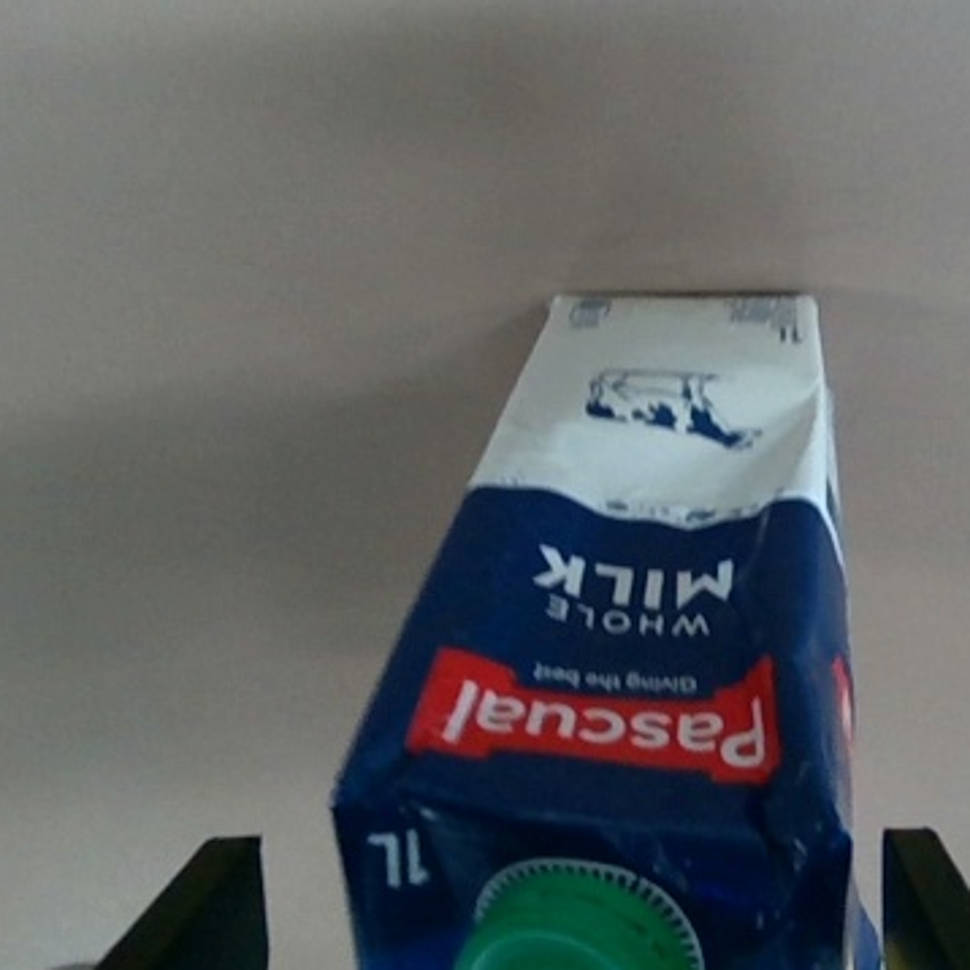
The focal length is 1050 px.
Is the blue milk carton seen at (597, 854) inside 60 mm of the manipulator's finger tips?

yes

